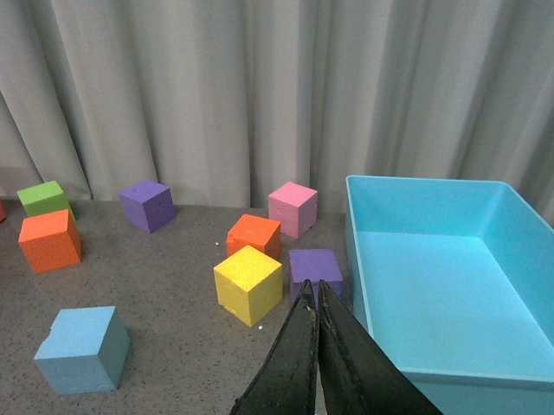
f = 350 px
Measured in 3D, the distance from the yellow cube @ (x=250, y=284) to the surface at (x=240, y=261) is 4.0 cm.
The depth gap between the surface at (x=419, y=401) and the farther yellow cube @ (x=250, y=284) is 32.8 cm.
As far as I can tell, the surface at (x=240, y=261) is 41.9 cm from the camera.
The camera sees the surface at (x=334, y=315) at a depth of 8.3 cm.
